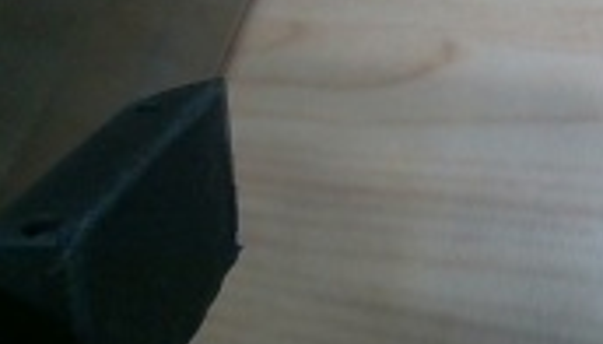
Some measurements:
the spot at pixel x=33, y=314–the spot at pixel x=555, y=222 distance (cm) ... 9.1
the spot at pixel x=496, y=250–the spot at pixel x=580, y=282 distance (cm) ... 1.5
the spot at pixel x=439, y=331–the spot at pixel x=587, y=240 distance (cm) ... 3.0
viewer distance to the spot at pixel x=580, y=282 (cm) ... 12.5
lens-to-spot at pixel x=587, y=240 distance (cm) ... 12.8
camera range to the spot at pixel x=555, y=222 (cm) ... 13.1
